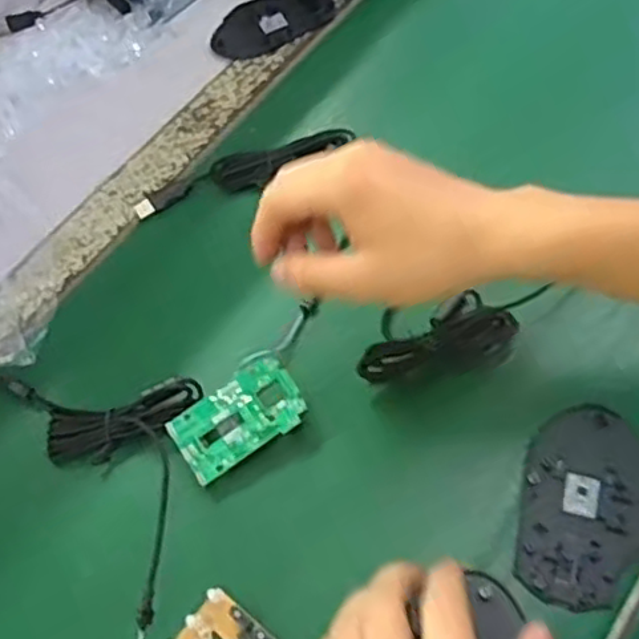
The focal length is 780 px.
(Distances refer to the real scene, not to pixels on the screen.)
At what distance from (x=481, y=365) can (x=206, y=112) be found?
314 millimetres

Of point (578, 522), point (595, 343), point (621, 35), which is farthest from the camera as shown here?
point (621, 35)

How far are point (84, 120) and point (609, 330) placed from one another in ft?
1.48

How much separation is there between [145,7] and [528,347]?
0.48m

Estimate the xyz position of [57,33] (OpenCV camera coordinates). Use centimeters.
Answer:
(-24.4, -26.7, 71.3)

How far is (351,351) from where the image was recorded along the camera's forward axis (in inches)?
19.98

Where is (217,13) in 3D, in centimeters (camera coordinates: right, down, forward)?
(-9.4, -28.1, 70.5)

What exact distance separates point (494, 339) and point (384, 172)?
0.16 metres

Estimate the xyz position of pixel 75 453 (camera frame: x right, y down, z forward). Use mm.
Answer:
(-153, 83, 488)

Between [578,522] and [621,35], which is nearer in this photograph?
[578,522]

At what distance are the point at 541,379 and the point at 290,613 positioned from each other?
20.7cm

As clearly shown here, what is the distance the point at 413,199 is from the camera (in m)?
0.39

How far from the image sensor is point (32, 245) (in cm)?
58.8

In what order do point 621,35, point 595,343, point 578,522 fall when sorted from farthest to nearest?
point 621,35 > point 595,343 > point 578,522

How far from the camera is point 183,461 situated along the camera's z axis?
0.47 meters

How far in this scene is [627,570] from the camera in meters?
0.41

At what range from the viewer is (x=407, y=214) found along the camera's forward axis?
1.266 ft

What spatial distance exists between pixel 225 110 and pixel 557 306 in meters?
0.32

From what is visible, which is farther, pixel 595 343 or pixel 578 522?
pixel 595 343

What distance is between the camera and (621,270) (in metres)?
0.39

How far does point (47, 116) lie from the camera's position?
664 mm

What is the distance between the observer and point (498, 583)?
0.42 m
